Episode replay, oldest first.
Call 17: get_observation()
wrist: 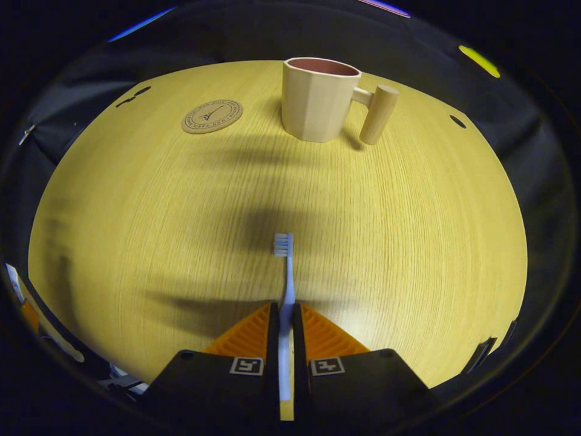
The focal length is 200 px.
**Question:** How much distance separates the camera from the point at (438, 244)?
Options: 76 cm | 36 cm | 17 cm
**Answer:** 17 cm

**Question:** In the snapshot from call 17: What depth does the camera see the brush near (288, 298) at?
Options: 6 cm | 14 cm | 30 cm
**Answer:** 14 cm

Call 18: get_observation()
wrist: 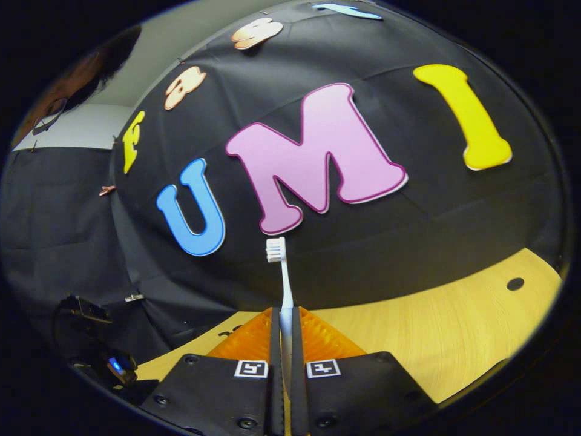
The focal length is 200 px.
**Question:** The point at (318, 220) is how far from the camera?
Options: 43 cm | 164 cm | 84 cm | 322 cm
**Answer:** 43 cm

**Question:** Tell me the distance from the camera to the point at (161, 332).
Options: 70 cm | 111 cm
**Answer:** 70 cm

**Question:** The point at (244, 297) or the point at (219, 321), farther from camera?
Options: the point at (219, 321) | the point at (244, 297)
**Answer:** the point at (219, 321)

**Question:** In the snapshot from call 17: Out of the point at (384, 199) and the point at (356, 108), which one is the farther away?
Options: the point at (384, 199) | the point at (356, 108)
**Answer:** the point at (356, 108)

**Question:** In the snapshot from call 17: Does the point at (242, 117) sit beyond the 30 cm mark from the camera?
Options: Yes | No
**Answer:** No

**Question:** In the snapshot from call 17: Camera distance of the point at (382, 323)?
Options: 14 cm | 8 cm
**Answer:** 14 cm

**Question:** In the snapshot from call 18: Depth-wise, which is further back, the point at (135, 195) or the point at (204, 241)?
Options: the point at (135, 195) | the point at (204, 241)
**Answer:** the point at (135, 195)

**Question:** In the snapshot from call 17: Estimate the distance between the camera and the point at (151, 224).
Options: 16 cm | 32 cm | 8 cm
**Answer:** 16 cm

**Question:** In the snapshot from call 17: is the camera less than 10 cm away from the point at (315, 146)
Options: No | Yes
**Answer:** No

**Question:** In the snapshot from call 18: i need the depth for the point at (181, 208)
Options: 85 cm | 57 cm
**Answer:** 57 cm

